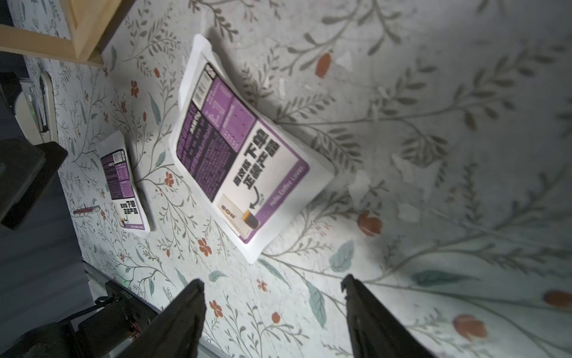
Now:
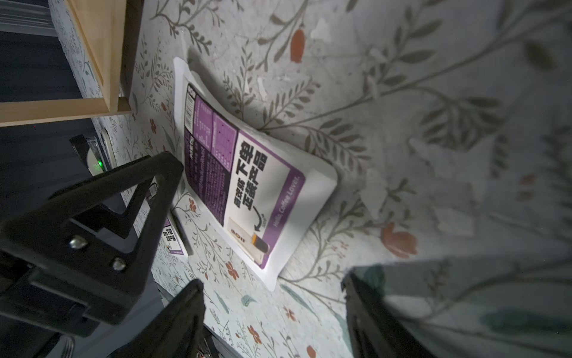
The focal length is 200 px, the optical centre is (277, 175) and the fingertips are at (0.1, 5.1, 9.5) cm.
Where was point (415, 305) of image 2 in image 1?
[372, 270]
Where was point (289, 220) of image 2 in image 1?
[285, 202]
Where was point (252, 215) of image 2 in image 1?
[251, 194]
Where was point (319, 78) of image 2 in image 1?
[335, 95]
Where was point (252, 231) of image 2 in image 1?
[246, 208]
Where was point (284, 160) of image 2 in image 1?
[294, 152]
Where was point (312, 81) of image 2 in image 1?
[329, 96]
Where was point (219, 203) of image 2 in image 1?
[214, 179]
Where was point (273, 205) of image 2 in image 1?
[274, 188]
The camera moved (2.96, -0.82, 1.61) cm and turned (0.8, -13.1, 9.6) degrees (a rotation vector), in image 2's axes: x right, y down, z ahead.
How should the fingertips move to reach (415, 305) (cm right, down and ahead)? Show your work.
Match in image 1: (372, 270)
Lens distortion: small
With the camera's turn undone = (372, 270) rotated by (-0.8, 13.1, -9.6) degrees = (456, 265)
Disparity in x = 456 - 415 = 41 px
Pixels from centre = 456 - 277 = 179 px
Depth = (focal length × move right - pixels from centre × move ahead) / disparity = (200 × 2.96 - 179 × 1.61) / 41 = (592 - 288.19) / 41 = 303.81 / 41 = 7.4 cm
Right of the camera ≈ 5.1 cm
Down from the camera ≈ 4.5 cm
Offset = (right, down, depth) - fingertips = (5.1, 4.5, 7.4) - (0.1, 5.1, 9.5) = (5.0, -0.6, -2.1) cm
If I closed now, would that point be between the fingertips? no
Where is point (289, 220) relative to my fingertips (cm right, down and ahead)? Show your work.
Match in image 1: (285, 202)
Lens distortion: small
With the camera's turn undone = (285, 202) rotated by (-0.8, 13.1, -9.6) degrees = (337, 200)
Disparity in x = 337 - 289 = 48 px
Pixels from centre = 337 - 277 = 60 px
Depth = (focal length × move right - pixels from centre × move ahead) / disparity = (200 × 2.96 - 60 × 1.61) / 48 = (592 - 96.6) / 48 = 495.4 / 48 = 10.3 cm
Right of the camera = (x - centre x) × depth / focal length = (289 - 277) × 10.3 / 200 = 0.6 cm
Down from the camera = (y - centre y) × depth / focal length = (220 - 175) × 10.3 / 200 = 2.3 cm
Offset = (right, down, depth) - fingertips = (0.6, 2.3, 10.3) - (0.1, 5.1, 9.5) = (0.5, -2.8, 0.8) cm
If I closed now, would that point be between the fingertips? no
